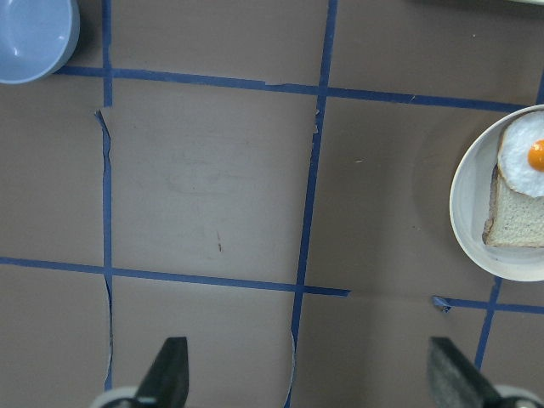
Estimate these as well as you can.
Input: Which direction, left or right, would a camera pan that heads toward the bread at (514,224)?
Output: Right.
Input: From the camera's view, does the bread at (514,224) add to the count of things on the gripper's right side?
Output: Yes.
